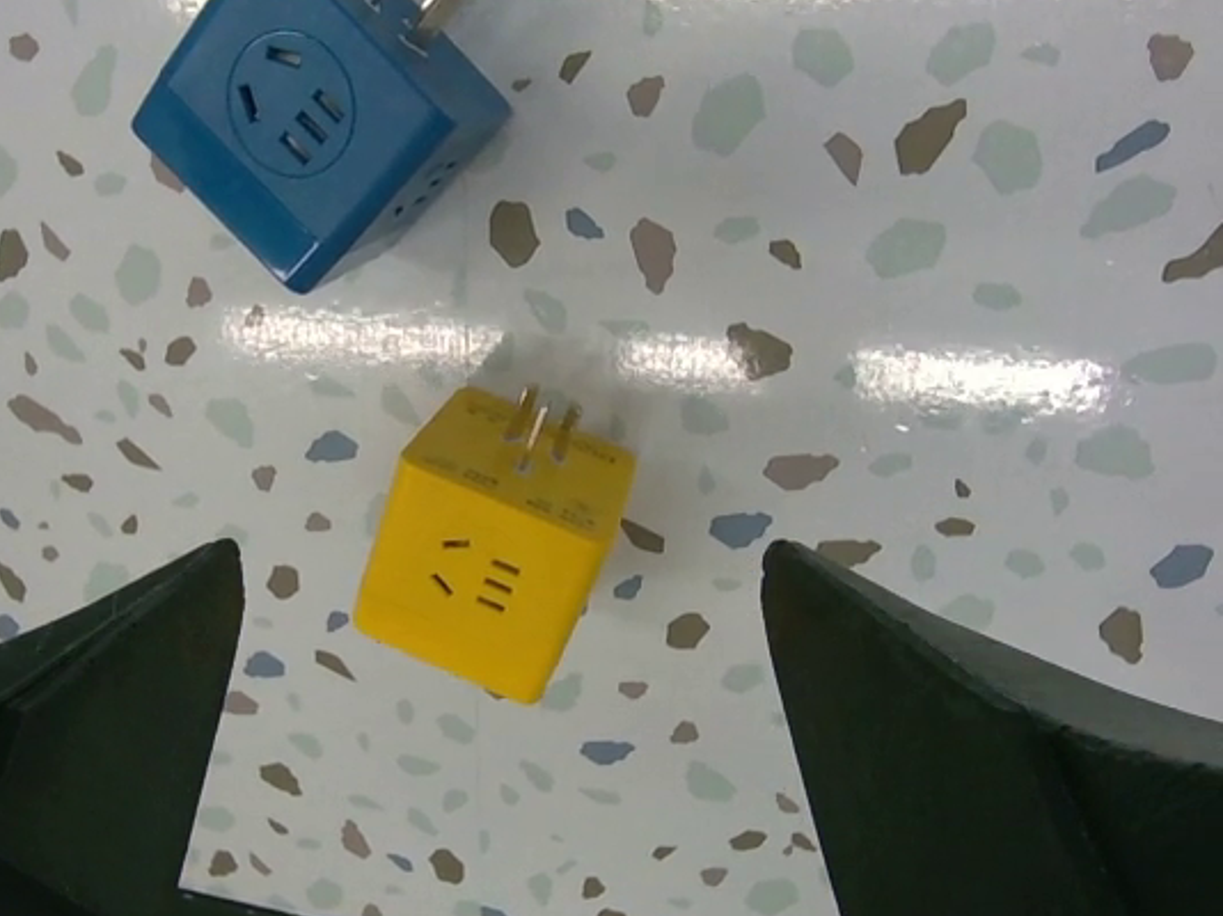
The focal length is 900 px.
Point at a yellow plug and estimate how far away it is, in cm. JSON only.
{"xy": [502, 511], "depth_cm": 22.8}
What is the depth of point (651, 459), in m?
0.277
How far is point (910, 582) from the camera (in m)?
0.272
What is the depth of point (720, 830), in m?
0.327
